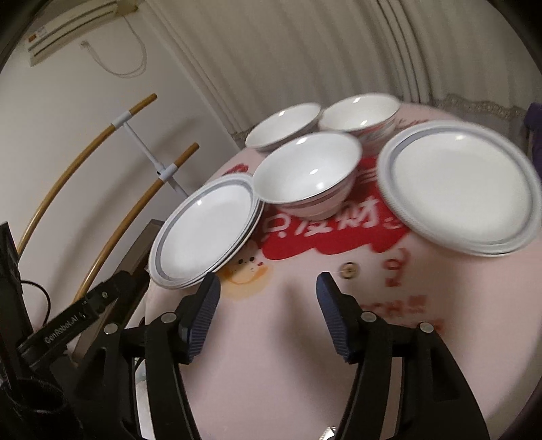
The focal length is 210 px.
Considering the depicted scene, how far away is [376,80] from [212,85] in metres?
1.056

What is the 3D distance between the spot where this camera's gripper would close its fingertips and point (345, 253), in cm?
7.2

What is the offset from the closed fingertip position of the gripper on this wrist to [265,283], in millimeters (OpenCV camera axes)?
(-2, 16, 51)

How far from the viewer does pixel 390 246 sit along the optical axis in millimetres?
143

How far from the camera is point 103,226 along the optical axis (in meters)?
1.012

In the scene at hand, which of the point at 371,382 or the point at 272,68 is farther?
the point at 272,68

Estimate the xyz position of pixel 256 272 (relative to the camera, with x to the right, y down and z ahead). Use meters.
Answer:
(-0.009, 0.046, 0.193)

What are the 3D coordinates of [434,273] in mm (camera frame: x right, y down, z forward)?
(119, 35, 109)

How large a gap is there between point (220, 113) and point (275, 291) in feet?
5.117

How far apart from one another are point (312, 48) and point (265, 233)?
1046mm

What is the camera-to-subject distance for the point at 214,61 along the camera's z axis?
1.001 m

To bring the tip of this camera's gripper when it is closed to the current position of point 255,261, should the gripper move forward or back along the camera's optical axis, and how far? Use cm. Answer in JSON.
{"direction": "forward", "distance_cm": 7.5}

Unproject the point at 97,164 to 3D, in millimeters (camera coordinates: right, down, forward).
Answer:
(-1026, -364, 920)

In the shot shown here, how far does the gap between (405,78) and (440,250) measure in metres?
0.943

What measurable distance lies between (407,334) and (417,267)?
8.4cm

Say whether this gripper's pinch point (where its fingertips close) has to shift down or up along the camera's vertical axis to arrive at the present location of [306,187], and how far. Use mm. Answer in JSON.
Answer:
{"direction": "up", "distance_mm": 77}

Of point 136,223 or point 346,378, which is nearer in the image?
point 346,378

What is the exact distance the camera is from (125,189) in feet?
3.611

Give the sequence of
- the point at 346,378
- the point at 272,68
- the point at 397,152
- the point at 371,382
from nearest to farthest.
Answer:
the point at 371,382 → the point at 346,378 → the point at 397,152 → the point at 272,68

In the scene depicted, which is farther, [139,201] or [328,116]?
[139,201]

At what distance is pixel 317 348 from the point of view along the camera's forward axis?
12.0 cm

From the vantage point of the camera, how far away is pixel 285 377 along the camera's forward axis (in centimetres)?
11.4

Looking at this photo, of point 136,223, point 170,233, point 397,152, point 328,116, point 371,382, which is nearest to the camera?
point 371,382

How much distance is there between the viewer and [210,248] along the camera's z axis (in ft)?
0.776

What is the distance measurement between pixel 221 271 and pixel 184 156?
1.082 metres

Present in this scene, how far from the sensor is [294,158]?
222mm

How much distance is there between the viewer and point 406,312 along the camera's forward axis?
105 mm
